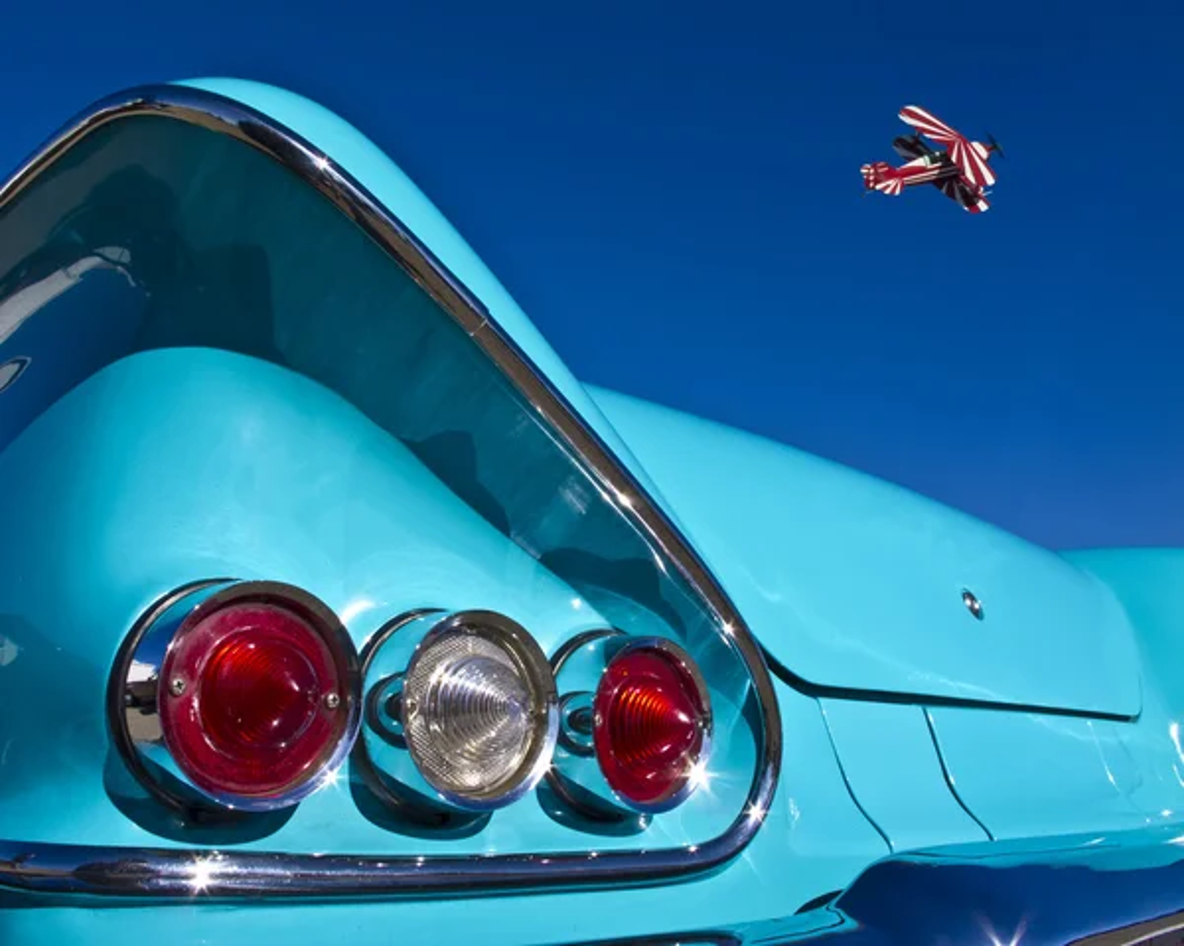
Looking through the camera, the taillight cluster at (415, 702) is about 1.127 metres away.
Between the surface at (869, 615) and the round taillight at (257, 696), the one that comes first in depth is the round taillight at (257, 696).
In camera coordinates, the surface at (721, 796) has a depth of 1.278 metres.
